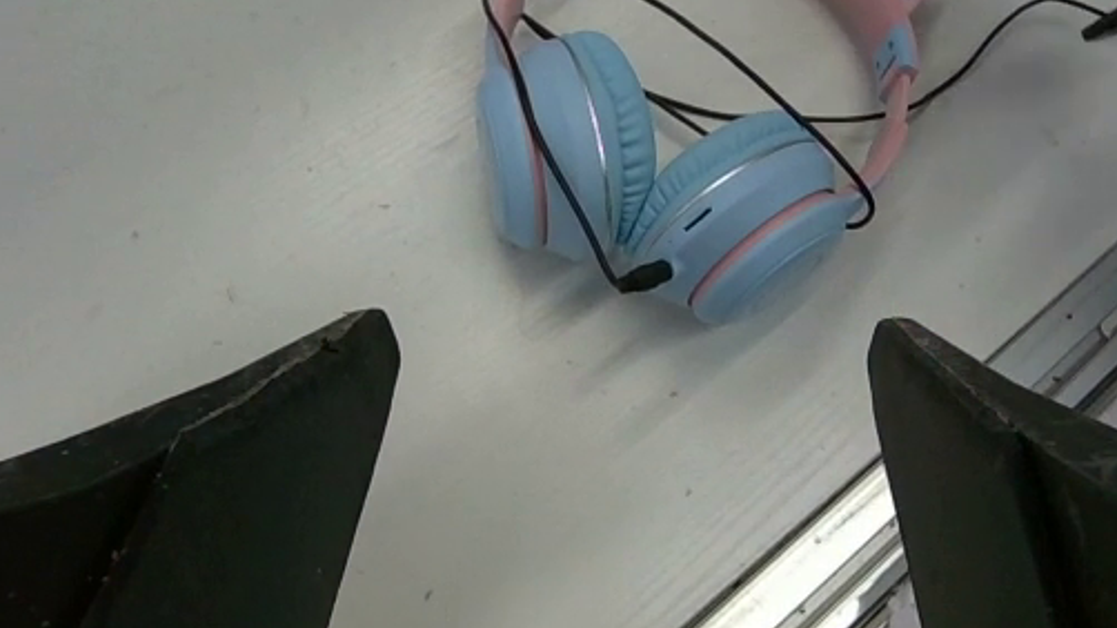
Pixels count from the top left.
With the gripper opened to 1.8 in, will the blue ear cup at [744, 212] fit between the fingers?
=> nope
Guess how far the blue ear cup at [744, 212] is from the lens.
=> About 29.3 cm from the camera.
